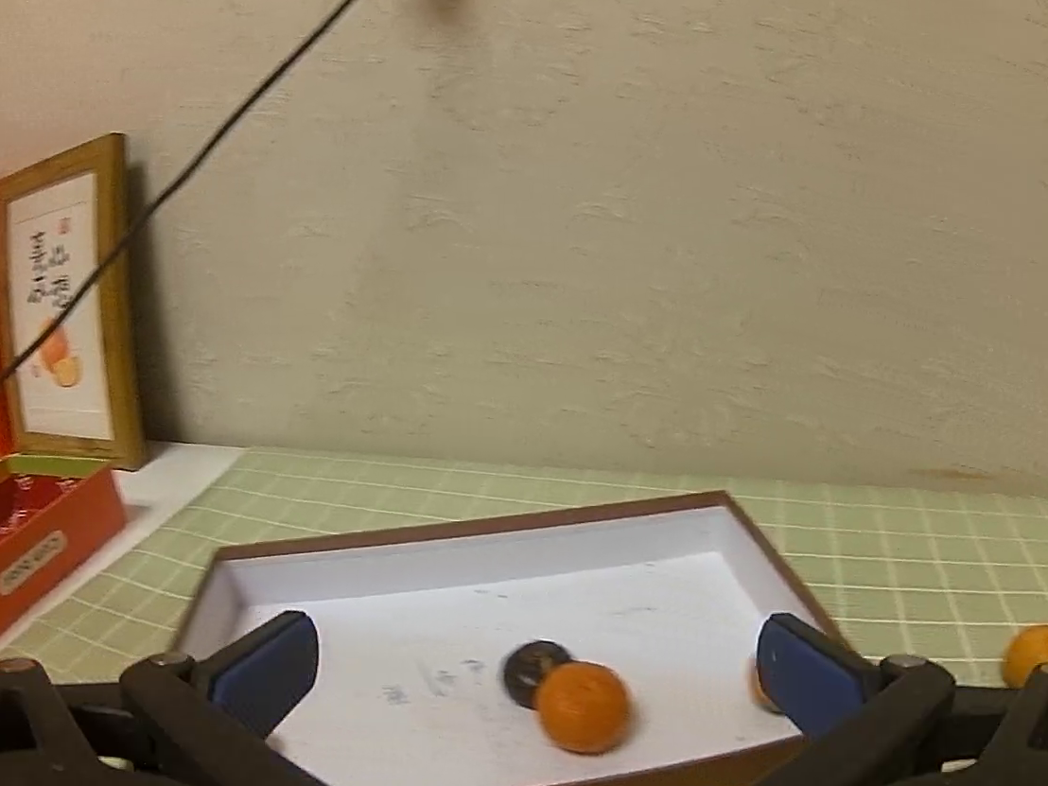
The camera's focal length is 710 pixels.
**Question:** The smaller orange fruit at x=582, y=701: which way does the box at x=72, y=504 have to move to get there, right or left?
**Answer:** right

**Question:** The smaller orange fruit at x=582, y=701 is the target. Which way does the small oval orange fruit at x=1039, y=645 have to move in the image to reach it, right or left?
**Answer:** left

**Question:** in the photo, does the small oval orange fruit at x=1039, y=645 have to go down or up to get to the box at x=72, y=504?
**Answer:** up

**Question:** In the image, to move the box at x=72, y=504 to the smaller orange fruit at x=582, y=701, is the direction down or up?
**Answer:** down

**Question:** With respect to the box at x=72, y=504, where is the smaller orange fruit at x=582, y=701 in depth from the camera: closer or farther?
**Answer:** closer

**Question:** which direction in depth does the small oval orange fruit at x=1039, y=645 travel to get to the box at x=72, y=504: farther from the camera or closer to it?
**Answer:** farther

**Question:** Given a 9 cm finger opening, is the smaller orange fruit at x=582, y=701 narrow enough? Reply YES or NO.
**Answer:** YES

